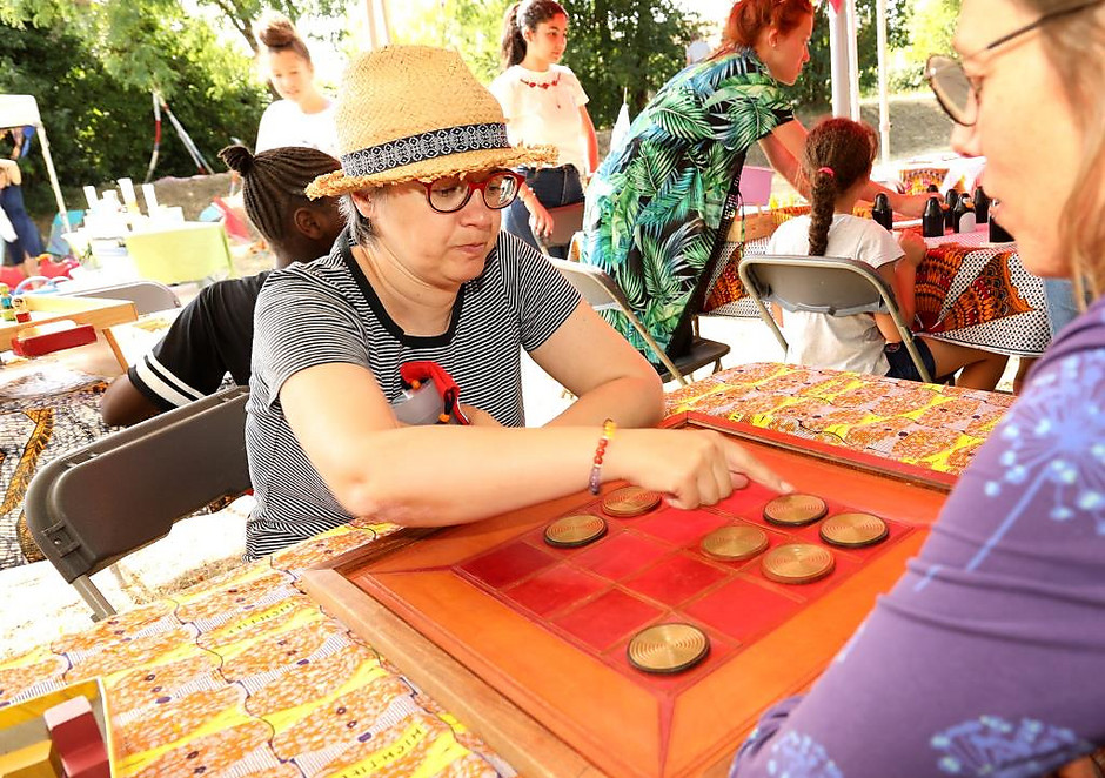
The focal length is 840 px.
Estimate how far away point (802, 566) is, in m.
0.871
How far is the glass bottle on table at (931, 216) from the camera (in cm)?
289.5
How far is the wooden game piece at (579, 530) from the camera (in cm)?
101.3
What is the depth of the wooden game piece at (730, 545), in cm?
93.3
